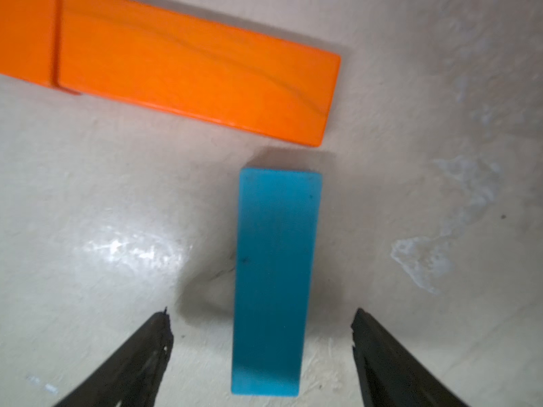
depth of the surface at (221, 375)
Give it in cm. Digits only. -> 11
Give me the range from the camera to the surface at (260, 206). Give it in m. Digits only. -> 0.08
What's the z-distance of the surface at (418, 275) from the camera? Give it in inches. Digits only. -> 4
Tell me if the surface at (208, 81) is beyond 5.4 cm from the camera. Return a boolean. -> True
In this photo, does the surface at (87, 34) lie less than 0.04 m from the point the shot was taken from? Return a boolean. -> False
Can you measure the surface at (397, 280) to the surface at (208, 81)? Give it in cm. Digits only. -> 11
